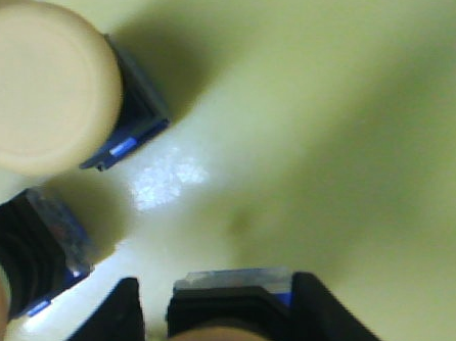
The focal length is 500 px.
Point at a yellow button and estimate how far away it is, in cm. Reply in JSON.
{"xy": [35, 85], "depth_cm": 11.0}
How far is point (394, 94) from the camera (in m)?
0.180
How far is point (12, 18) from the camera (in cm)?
11.0
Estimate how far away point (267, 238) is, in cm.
18.7
